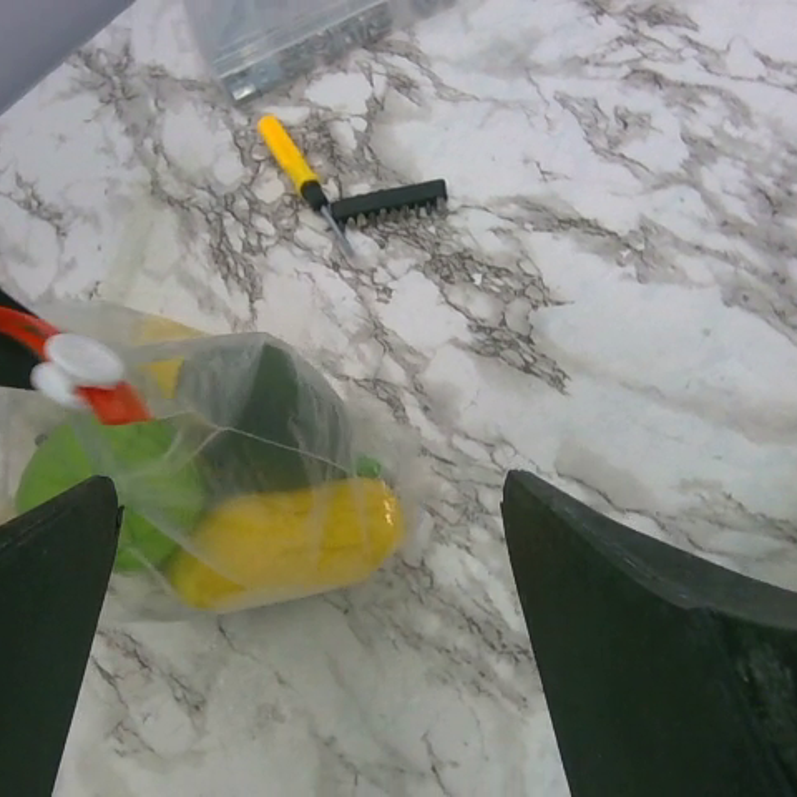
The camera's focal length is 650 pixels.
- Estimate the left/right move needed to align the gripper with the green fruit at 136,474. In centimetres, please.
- Left 6.9 centimetres.
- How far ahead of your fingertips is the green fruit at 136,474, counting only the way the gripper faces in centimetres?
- 5.8 centimetres.
